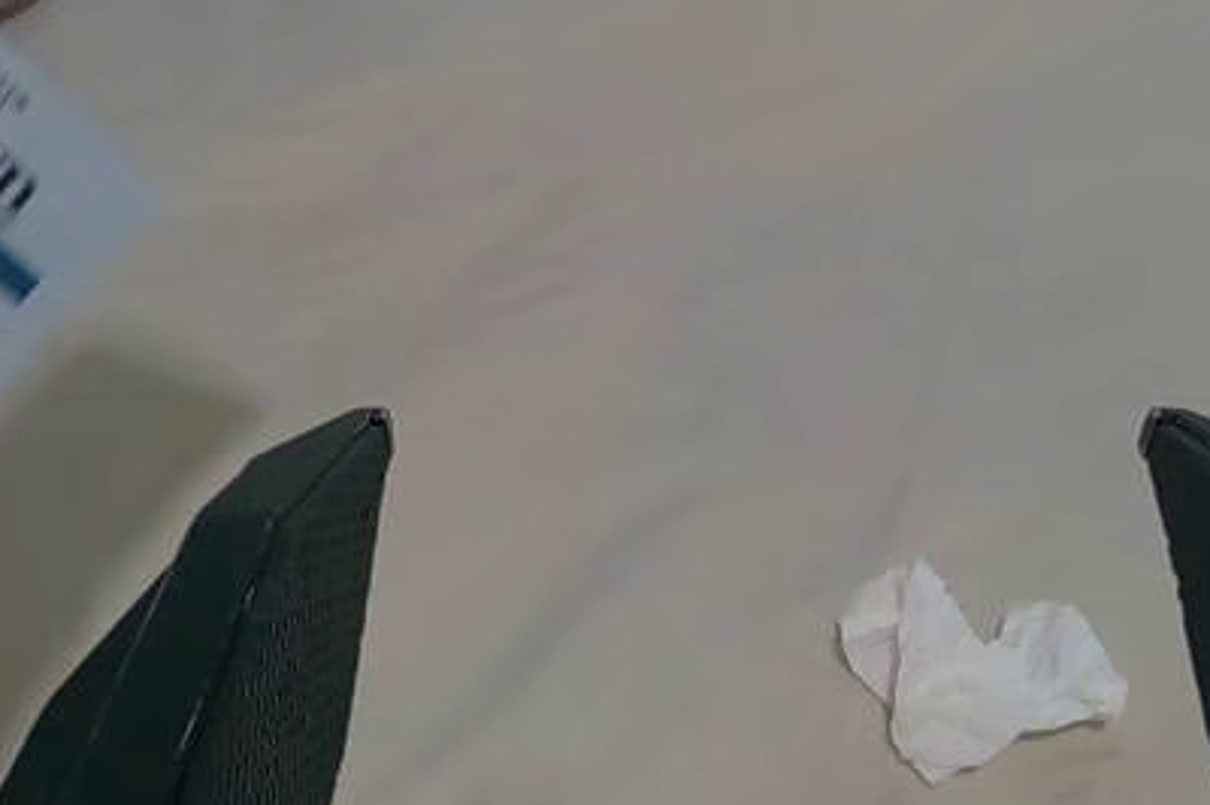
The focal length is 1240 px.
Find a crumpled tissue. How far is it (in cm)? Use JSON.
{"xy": [981, 679], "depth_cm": 30.4}
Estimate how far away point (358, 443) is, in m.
0.10
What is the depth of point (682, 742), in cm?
31.2
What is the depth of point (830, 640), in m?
0.33
